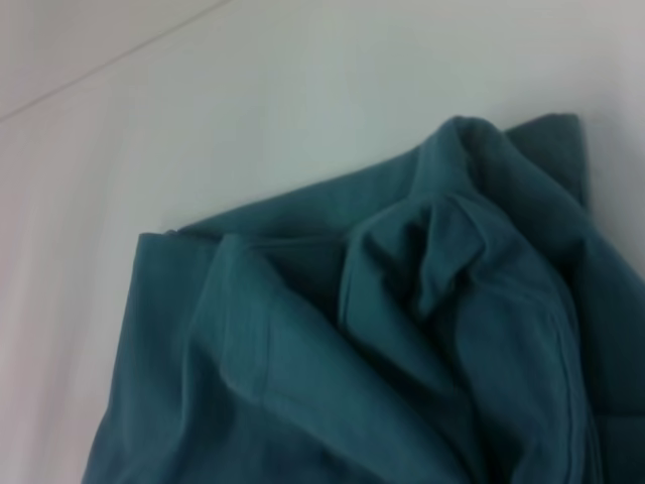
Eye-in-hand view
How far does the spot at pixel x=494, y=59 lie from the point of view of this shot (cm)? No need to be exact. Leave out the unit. 26
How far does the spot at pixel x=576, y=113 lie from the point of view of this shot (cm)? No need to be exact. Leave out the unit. 23
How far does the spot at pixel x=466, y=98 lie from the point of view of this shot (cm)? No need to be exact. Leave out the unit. 26
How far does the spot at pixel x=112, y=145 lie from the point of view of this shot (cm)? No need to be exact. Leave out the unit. 44
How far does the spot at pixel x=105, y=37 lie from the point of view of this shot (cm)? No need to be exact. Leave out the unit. 49
